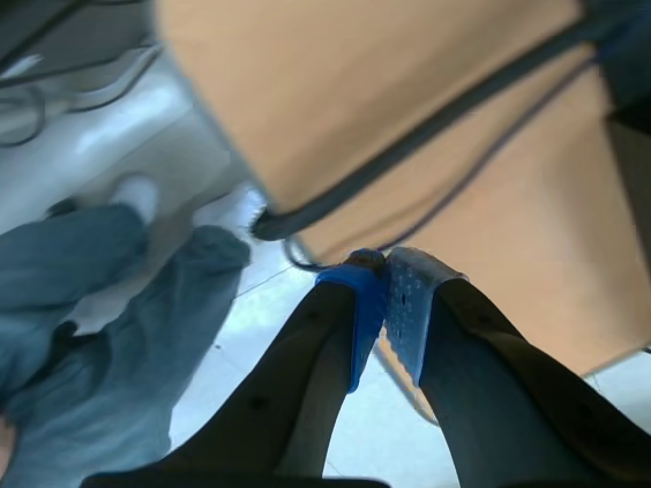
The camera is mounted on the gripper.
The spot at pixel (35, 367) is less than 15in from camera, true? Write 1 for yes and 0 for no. 0
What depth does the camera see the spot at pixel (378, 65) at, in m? 0.293
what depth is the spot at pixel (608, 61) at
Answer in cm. 28.0
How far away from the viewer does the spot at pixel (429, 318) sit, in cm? 10.5
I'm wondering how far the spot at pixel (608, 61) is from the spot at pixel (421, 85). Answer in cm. 11.8
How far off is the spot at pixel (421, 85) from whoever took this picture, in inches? 11.7
